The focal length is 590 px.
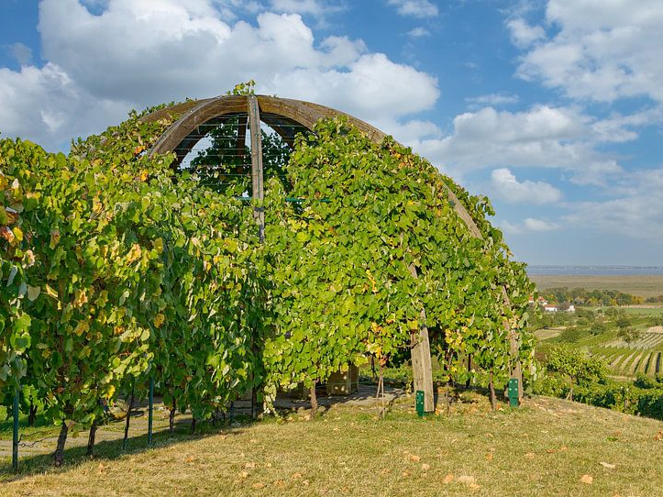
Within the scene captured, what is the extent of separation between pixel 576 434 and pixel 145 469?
7.06 metres

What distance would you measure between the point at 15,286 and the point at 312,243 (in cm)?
600

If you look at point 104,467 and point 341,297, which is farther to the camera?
point 341,297

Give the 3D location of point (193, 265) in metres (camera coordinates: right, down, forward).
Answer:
(-2.01, 0.25, 8.54)

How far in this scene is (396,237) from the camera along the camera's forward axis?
11.2 meters

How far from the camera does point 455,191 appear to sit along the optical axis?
12976 millimetres

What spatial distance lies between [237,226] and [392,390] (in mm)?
7301

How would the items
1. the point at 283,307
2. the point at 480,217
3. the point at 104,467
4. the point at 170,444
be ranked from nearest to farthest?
1. the point at 104,467
2. the point at 170,444
3. the point at 283,307
4. the point at 480,217

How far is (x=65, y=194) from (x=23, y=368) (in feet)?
6.64

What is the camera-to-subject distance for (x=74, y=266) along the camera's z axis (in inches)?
258

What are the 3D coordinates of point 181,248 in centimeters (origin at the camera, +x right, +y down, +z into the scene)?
(-213, 1, 834)

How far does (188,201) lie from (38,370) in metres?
4.08

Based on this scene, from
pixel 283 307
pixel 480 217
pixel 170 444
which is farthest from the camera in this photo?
pixel 480 217

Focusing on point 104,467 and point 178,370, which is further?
point 178,370

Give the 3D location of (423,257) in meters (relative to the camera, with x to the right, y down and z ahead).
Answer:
(1.75, 0.17, 11.22)

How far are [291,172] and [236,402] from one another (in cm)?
538

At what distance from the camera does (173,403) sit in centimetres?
911

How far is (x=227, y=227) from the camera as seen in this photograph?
35.2 ft

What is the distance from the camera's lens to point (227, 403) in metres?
10.9

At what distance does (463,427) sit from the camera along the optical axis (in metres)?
10.1

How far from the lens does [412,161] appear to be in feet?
39.6

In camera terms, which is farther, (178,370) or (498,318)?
(498,318)

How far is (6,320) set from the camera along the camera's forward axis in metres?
5.65
